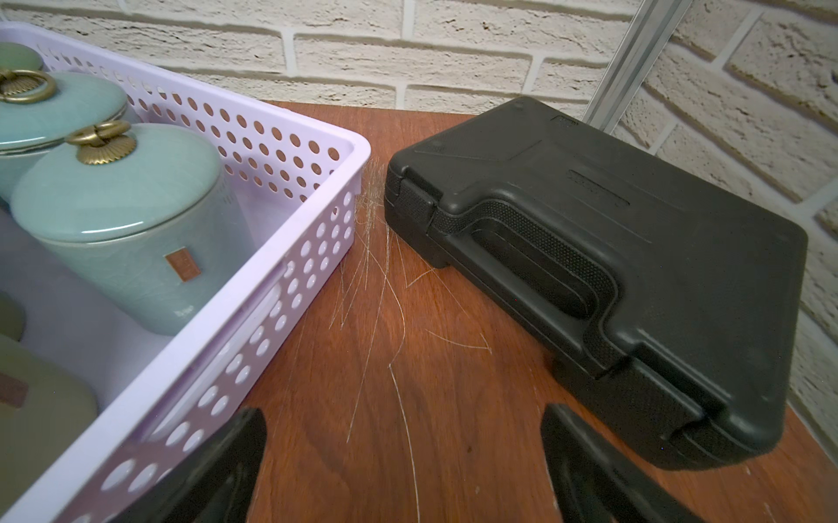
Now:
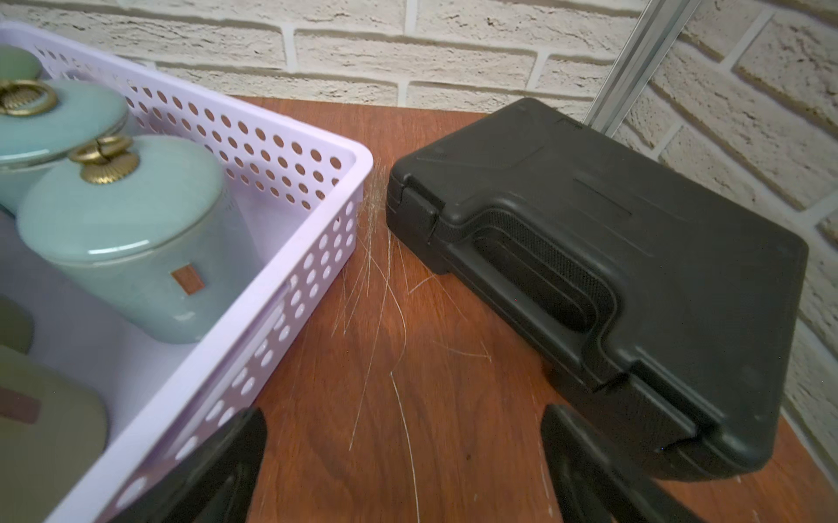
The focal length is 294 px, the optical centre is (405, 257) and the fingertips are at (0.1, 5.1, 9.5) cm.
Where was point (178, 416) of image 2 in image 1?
[166, 391]
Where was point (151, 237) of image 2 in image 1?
[146, 218]
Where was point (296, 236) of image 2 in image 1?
[291, 219]
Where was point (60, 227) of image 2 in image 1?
[55, 208]
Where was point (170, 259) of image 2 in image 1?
[164, 241]
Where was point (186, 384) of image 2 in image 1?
[176, 362]
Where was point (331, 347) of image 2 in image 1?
[329, 339]
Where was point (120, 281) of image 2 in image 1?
[113, 263]
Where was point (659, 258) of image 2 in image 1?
[659, 245]
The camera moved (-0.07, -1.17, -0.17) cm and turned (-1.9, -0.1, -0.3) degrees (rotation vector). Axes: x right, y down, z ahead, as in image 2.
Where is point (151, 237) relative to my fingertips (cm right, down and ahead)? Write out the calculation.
Match in image 1: (146, 218)
Lens distortion: small
Without the rotation = (146, 218) rotated by (1.9, 0.1, 0.3) degrees = (146, 207)
Parallax in y = 207 - 237 = -30 px
Pixels from centre = 207 - 257 = -50 px
Depth = (focal length * move down - pixels from centre * move ahead) / parallax = (294 * (-1.17) - (-50) * (-0.17)) / (-30) = (-343.98 - 8.5) / (-30) = -352.48 / (-30) = 11.7 cm
Right of the camera = (x - centre x) * depth / focal length = (151 - 405) * 11.7 / 294 = -10.1 cm
Down from the camera = (y - centre y) * depth / focal length = (237 - 257) * 11.7 / 294 = -0.8 cm
From the fingertips = (right, down, depth) - fingertips = (-10.1, -0.8, 11.7) - (0.1, 5.1, 9.5) = (-10.2, -5.9, 2.2) cm
Is that point where the fingertips would close? no
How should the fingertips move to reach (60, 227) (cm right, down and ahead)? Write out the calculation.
Match in image 1: (55, 208)
Lens distortion: small
Without the rotation = (55, 208) rotated by (1.9, 0.1, 0.3) degrees = (54, 196)
Parallax in y = 196 - 227 = -31 px
Pixels from centre = 196 - 257 = -61 px
Depth = (focal length * move down - pixels from centre * move ahead) / parallax = (294 * (-1.17) - (-61) * (-0.17)) / (-31) = (-343.98 - 10.37) / (-31) = -354.35 / (-31) = 11.4 cm
Right of the camera = (x - centre x) * depth / focal length = (60 - 405) * 11.4 / 294 = -13.4 cm
Down from the camera = (y - centre y) * depth / focal length = (227 - 257) * 11.4 / 294 = -1.2 cm
From the fingertips = (right, down, depth) - fingertips = (-13.4, -1.2, 11.4) - (0.1, 5.1, 9.5) = (-13.5, -6.3, 1.9) cm
Is that point where the fingertips would close? no
